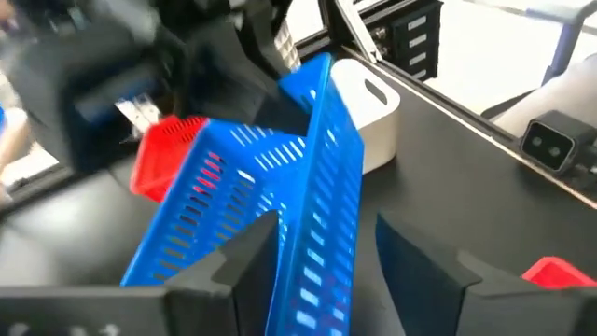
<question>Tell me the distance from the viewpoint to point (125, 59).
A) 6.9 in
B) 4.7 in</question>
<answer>B</answer>
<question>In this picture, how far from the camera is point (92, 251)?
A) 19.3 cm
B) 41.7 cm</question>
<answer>B</answer>
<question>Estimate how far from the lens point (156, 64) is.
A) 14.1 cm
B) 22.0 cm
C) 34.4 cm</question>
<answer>A</answer>
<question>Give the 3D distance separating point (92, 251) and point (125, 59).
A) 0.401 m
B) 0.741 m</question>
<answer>A</answer>
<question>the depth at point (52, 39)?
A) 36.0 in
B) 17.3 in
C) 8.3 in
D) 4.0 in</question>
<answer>D</answer>
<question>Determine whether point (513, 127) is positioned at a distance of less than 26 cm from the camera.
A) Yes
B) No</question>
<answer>B</answer>
